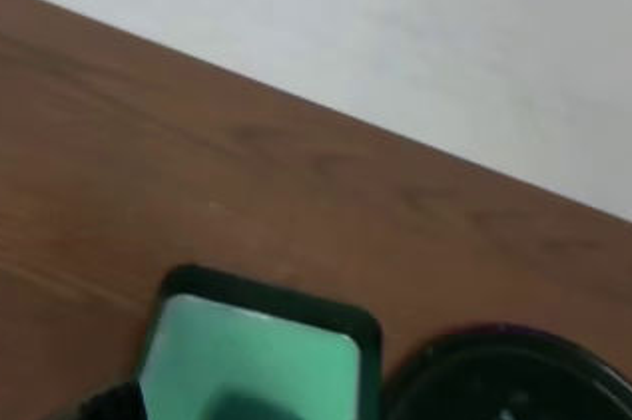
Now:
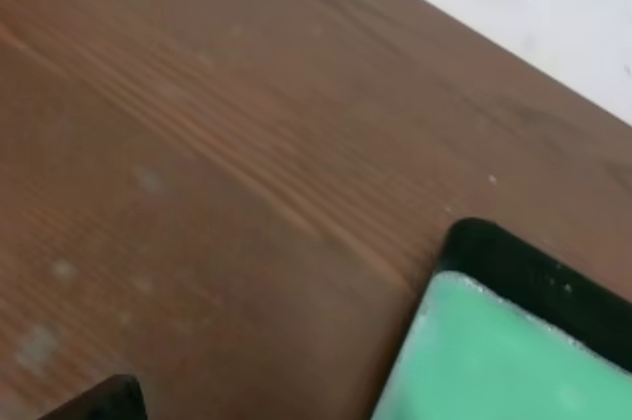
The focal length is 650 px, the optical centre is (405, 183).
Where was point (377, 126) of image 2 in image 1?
[118, 189]
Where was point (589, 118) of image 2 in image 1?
[298, 116]
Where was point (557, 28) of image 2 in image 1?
[260, 50]
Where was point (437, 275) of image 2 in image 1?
[168, 300]
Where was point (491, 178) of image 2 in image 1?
[212, 203]
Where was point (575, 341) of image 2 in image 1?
[268, 315]
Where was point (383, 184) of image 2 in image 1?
[127, 239]
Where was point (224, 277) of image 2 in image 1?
[21, 350]
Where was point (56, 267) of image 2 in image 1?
out of view
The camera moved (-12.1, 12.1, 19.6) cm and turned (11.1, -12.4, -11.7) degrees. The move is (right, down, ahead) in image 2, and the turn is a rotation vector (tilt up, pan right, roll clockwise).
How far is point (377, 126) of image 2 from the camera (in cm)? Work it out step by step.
In image 1: (118, 189)
Lens distortion: small
With the camera's turn undone = (118, 189) rotated by (-11.1, 12.4, 11.7) degrees = (263, 270)
Shift in y = 270 - 126 = 144 px
Pixels from centre = 270 - 183 = 87 px
Depth = (focal length * move down - pixels from centre * move ahead) / shift = (650 * 12.1 - 87 * 19.6) / 144 = (7865 - 1705.2) / 144 = 6159.8 / 144 = 42.8 cm
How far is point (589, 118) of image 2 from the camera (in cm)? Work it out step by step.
In image 1: (298, 116)
Lens distortion: small
With the camera's turn undone = (298, 116) rotated by (-11.1, 12.4, 11.7) degrees = (442, 236)
Shift in x = 442 - 589 = -147 px
Pixels from centre = 442 - 405 = 37 px
Depth = (focal length * move right - pixels from centre * move ahead) / shift = (650 * (-12.1) - 37 * 19.6) / (-147) = (-7865 - 725.2) / (-147) = -8590.2 / (-147) = 58.4 cm
